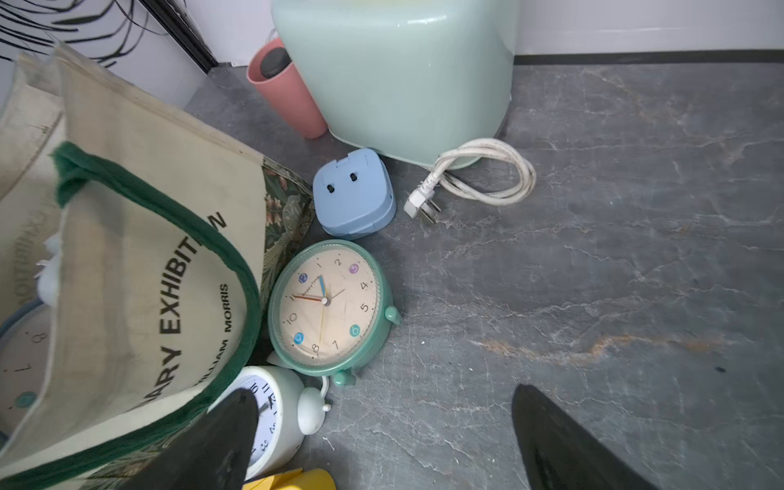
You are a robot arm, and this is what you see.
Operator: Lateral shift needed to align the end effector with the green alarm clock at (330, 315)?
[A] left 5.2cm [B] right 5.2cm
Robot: A
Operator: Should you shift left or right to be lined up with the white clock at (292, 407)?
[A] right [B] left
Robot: B
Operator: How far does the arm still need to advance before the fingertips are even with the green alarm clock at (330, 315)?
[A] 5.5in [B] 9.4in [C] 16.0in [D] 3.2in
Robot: A
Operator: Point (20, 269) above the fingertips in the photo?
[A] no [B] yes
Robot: B
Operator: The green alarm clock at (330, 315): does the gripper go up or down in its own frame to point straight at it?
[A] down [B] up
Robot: A
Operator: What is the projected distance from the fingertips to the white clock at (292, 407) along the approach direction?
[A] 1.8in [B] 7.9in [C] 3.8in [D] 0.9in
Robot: C
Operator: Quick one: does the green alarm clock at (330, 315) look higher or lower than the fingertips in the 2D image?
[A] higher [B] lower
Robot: A
